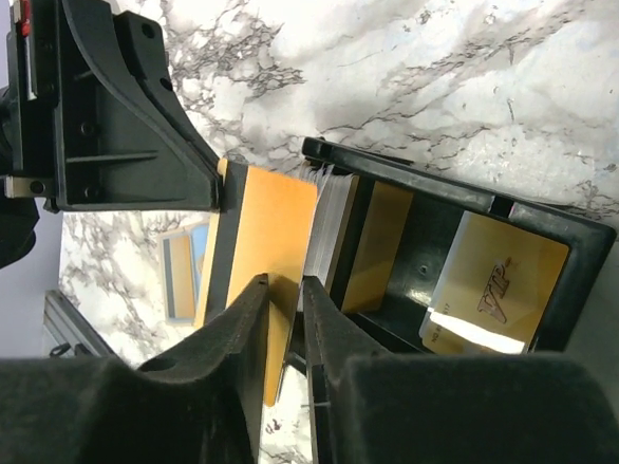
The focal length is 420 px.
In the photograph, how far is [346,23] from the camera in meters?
0.294

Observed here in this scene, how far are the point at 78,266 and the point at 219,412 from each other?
28.28 inches

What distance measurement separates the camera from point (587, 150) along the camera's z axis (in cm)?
19.8

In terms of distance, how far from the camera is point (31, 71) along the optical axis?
17.9 centimetres

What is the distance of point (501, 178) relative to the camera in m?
0.225

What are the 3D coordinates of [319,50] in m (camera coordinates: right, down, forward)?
(0.008, -0.137, 0.312)

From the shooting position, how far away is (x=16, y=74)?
0.182m

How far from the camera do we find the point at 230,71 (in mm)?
386

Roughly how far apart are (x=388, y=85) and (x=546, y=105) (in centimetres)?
9.9

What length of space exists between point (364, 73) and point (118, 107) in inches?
6.60

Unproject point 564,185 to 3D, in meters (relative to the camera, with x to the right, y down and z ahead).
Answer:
(0.126, -0.023, 0.205)

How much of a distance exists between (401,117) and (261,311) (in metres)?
0.193

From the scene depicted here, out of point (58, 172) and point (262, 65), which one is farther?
point (262, 65)

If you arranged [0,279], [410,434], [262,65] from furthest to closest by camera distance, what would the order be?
1. [0,279]
2. [262,65]
3. [410,434]

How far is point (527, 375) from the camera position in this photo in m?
0.032

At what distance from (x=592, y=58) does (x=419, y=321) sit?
0.164 m

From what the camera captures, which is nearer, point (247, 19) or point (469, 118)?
point (469, 118)

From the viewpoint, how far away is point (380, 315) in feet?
0.901

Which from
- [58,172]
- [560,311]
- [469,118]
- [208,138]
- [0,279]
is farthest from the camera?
[0,279]

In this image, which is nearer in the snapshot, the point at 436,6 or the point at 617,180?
the point at 617,180

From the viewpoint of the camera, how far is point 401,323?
0.867ft

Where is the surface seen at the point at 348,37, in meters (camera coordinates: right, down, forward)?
(0.027, -0.139, 0.294)

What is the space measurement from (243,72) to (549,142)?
0.868 ft
